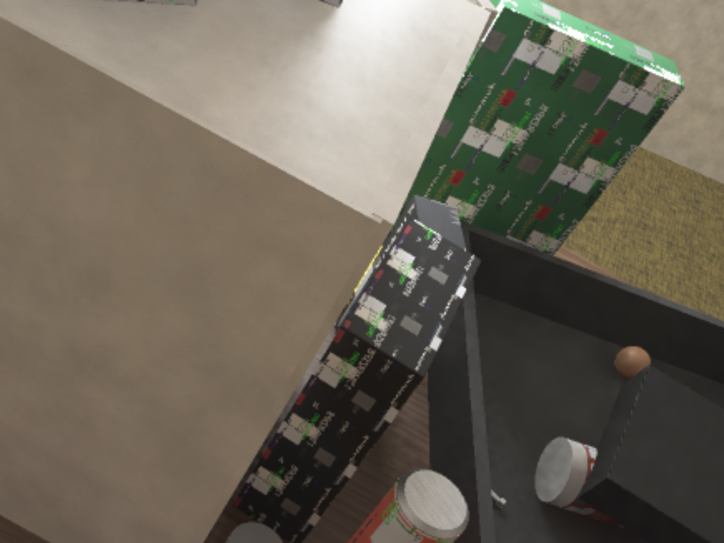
Query: Estimate the distance between the camera and the box seen at column 543, row 122. (Unit: m) Leave out the unit.
Result: 0.922
Query: I'm trying to figure out if the spot at column 498, row 197 or the spot at column 568, row 527 is closer to the camera. Which?
Result: spot at column 568, row 527
Query: Measure the straight-line distance from the spot at column 267, row 502 to the box seen at column 543, row 122. (Unit: m) Leave out the unit.
Result: 0.469
Query: What is the direct line distance between the spot at column 668, row 327 and the spot at column 591, row 197 (m)? Leave out the unit.
Result: 0.190
Query: How far away from the viewer does the spot at column 668, row 327 sit (m)? Leave out the unit.
Result: 1.053
Query: Depth ordering question: the spot at column 483, row 205 in front of the spot at column 267, row 502 relative to the camera? (Y/N)
Result: N
